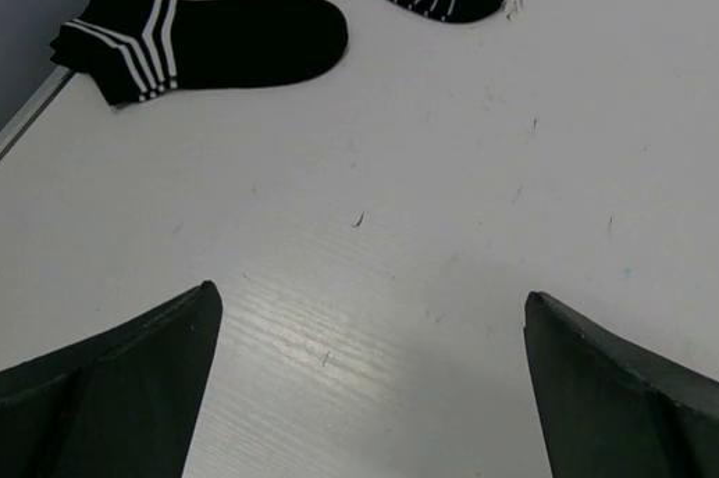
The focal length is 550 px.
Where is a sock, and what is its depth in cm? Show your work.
Position in the image: (146, 45)
Edge pixels: (56, 52), (342, 16)
Size in the image = √((342 − 56)² + (52 − 16)²) = 288 px
Physical size ≈ 19.5 cm
Depth = focal length × physical size ÷ size in the image = 550 × 19.5 ÷ 288 = 37.2 cm
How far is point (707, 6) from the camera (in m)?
0.438
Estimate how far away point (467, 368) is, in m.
0.316
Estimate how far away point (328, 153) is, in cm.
36.0
